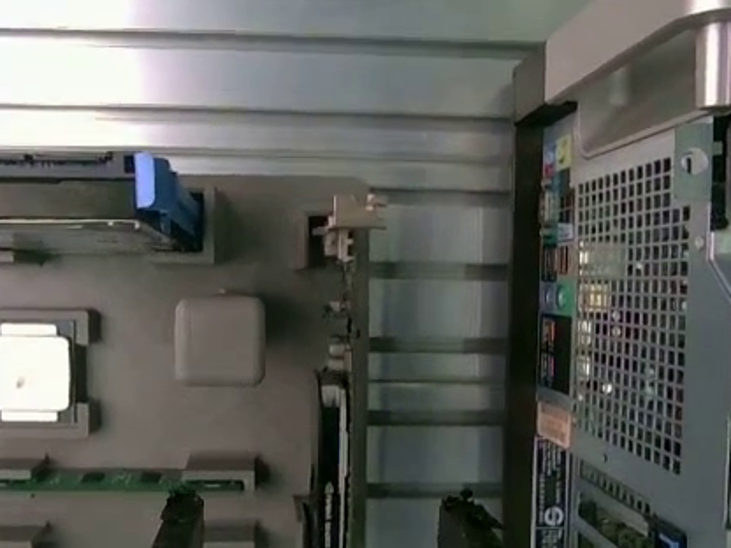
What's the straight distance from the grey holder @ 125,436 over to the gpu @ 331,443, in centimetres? About 12.7cm.
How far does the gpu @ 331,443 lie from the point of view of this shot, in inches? About 11.4in.
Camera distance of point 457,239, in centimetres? About 38.2cm.
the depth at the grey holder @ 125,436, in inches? About 13.7in.
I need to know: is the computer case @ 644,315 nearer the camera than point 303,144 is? Yes.
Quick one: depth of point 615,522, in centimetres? About 30.3cm.
